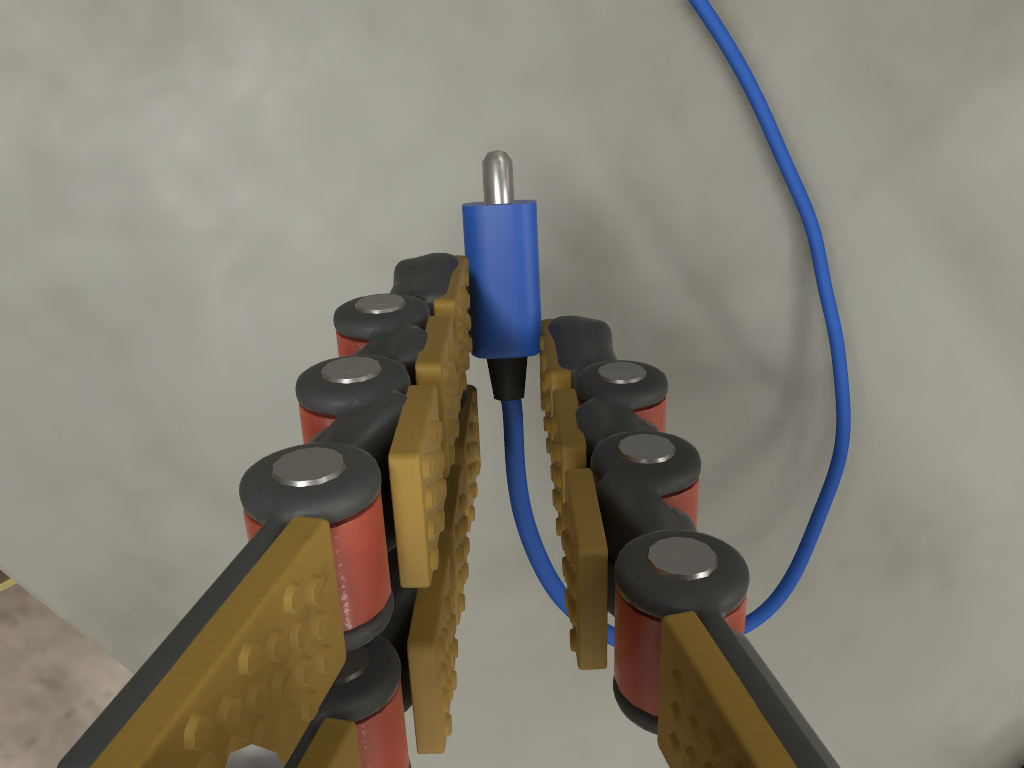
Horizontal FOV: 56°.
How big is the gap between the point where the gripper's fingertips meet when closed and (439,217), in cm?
11.5

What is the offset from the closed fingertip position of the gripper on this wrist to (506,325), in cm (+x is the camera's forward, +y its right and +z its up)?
(0.7, 0.0, 1.4)

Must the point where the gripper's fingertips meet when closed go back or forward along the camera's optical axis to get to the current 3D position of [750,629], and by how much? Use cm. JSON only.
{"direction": "forward", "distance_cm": 8.3}

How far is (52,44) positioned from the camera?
24.9 cm

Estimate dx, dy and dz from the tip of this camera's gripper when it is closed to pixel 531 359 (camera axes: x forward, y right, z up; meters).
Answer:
(0.114, 0.007, 0.011)

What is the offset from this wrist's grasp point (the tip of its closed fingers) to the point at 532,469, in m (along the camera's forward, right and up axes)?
(0.122, 0.007, -0.022)

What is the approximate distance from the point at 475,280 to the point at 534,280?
1.1 cm

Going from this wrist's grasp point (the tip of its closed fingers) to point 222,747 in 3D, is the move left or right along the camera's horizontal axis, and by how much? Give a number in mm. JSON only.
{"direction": "left", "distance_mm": 22}

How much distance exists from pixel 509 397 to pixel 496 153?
45 millimetres

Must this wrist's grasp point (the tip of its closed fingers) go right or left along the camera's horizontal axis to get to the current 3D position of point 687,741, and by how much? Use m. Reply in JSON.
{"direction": "right", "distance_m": 0.019}

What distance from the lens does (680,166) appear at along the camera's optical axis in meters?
0.273

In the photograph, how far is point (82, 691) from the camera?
4.073 feet

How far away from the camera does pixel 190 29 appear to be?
25.2 cm

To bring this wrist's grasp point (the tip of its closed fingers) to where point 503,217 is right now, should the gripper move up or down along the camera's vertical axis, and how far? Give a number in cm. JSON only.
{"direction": "up", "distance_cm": 3.3}

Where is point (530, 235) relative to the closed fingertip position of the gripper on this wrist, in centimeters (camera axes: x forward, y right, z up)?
(0.4, 0.4, 3.0)

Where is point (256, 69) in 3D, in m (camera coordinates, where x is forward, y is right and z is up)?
(0.256, -0.068, 0.083)

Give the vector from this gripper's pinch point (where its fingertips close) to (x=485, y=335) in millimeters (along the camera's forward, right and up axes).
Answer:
(8, -4, 13)

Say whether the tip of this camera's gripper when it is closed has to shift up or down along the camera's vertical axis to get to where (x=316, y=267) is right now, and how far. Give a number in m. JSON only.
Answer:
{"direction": "up", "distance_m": 0.036}

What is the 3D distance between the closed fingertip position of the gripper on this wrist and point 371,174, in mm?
120
